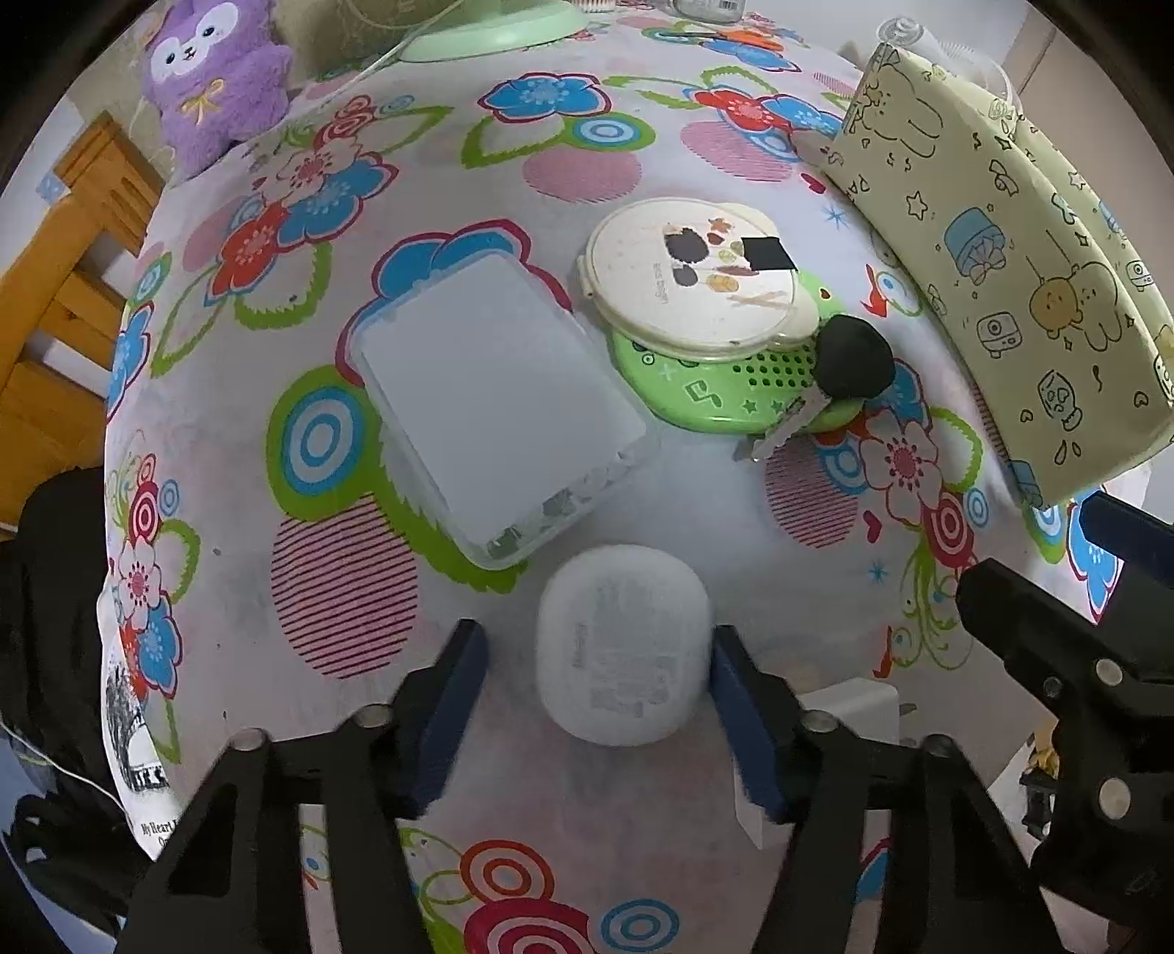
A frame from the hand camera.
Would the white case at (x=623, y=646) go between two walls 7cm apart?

Yep.

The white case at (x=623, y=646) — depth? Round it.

About 11cm.

